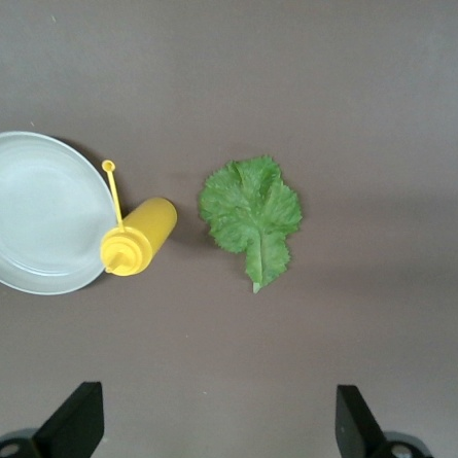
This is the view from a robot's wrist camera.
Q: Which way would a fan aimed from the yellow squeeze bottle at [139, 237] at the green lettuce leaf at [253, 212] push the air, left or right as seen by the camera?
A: Right
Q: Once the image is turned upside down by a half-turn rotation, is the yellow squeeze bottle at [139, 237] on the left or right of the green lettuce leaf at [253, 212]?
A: Right
